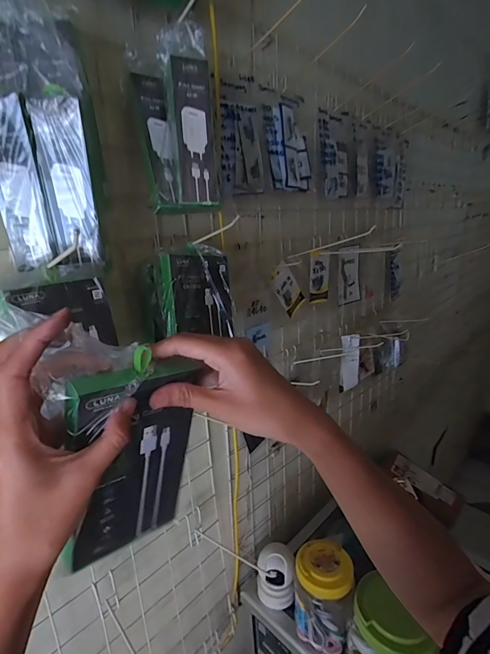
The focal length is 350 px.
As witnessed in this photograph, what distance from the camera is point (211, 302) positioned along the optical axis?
46.7 centimetres

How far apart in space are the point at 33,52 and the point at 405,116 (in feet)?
2.793

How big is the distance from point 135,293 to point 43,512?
34.1 cm

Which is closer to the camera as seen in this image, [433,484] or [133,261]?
[133,261]

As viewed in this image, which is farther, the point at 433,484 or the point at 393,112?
the point at 433,484

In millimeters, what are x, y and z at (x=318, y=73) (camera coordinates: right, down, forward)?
(134, -463, 647)

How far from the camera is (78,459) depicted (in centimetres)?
20.5

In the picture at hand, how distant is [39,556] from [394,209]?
1041mm

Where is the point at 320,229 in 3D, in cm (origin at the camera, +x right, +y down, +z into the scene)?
(16.1, -20.8, 75.4)

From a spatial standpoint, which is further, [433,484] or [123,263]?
[433,484]

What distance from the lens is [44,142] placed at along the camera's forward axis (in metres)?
0.319

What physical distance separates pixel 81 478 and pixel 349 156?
770 mm

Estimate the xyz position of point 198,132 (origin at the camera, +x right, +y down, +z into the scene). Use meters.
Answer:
(-0.052, -0.220, 0.401)

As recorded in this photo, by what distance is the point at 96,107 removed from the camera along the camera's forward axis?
1.416ft

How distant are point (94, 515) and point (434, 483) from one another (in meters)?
1.186

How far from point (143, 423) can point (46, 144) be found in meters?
0.266

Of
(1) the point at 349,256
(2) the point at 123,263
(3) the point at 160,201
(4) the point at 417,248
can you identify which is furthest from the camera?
(4) the point at 417,248

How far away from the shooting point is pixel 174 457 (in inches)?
11.25

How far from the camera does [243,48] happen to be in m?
0.546

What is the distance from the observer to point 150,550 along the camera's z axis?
0.597 meters

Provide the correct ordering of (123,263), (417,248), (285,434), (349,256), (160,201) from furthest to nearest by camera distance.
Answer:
1. (417,248)
2. (349,256)
3. (123,263)
4. (160,201)
5. (285,434)

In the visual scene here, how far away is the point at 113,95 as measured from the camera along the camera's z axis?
1.418ft

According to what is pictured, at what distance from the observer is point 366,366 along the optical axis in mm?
993
